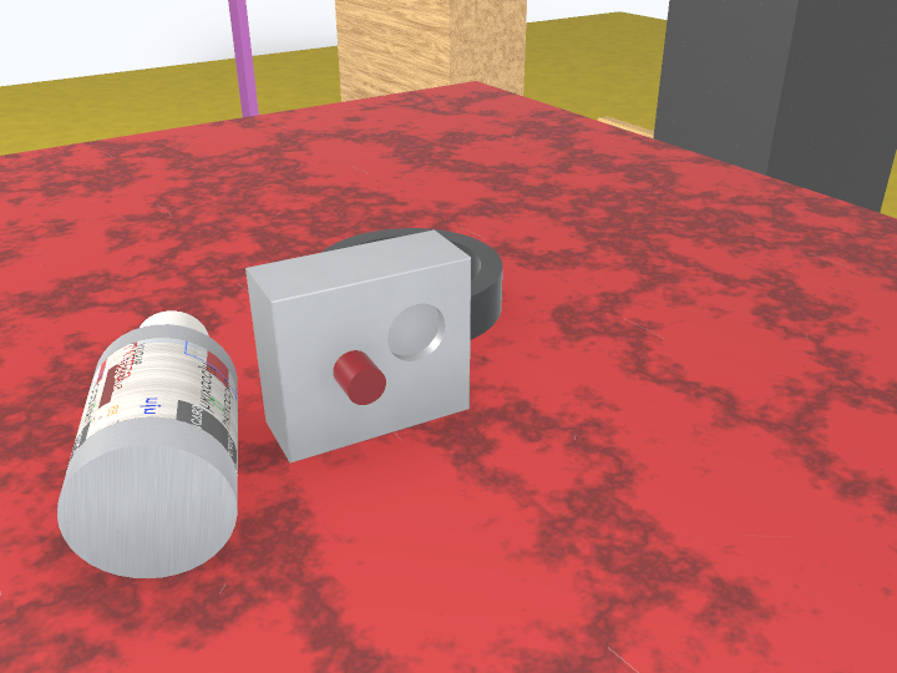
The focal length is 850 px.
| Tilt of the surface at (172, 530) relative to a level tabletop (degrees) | 90° |
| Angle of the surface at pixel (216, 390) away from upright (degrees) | 36° |
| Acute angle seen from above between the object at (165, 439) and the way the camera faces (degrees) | 12° |
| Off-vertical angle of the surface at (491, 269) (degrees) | 90° |
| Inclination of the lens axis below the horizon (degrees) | 29° |
